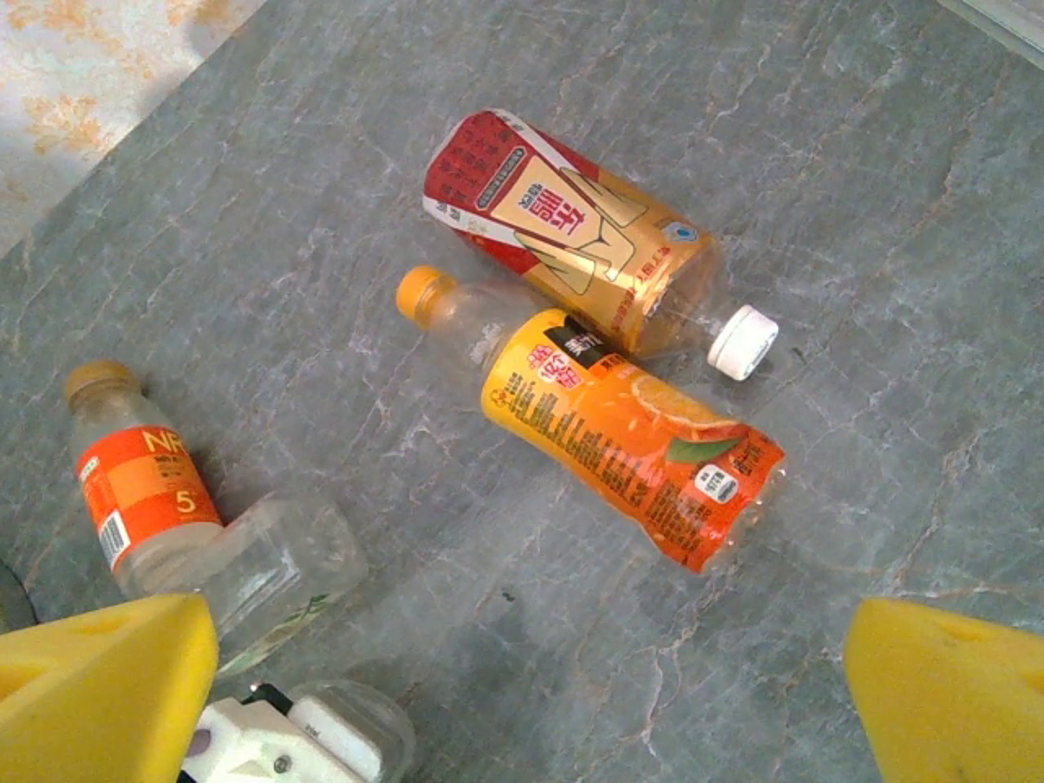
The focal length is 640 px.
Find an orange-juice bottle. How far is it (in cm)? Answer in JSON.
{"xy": [682, 468], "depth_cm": 24.6}
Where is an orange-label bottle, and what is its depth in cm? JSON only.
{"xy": [139, 480], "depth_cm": 34.5}
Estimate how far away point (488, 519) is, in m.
0.33
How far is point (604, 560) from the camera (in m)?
0.31
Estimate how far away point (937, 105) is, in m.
0.31
